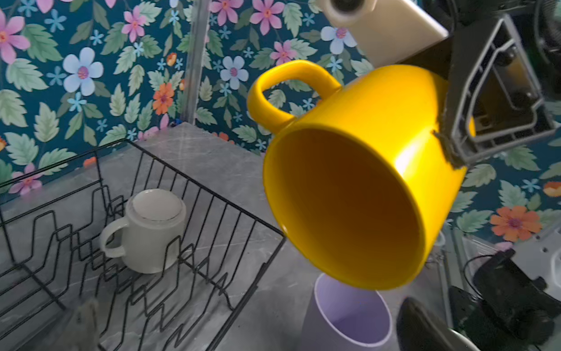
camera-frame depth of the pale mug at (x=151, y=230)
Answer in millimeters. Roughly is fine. about 396 millimeters
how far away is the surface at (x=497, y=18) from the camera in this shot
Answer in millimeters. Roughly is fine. about 163 millimeters
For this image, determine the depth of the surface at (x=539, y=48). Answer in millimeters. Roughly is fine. about 243 millimeters
